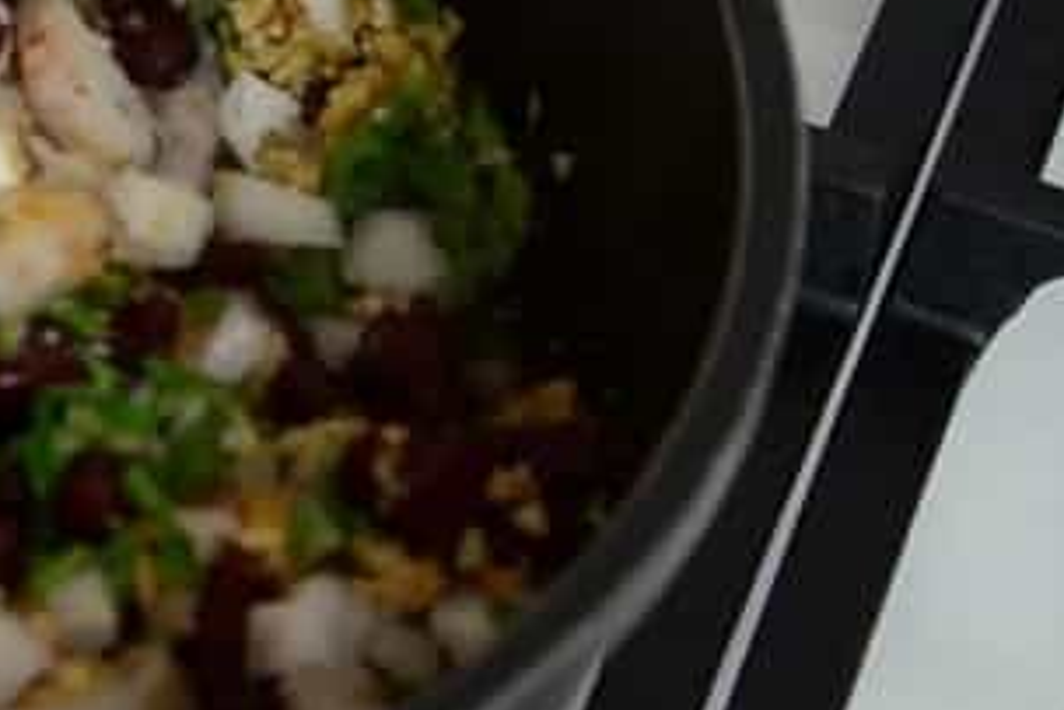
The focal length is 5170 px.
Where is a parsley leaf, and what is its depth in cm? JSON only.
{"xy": [439, 176], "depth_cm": 53.7}
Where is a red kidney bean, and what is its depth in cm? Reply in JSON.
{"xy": [225, 659], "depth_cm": 48.7}
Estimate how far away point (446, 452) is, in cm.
50.1
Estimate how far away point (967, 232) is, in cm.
55.7
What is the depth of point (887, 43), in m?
0.585
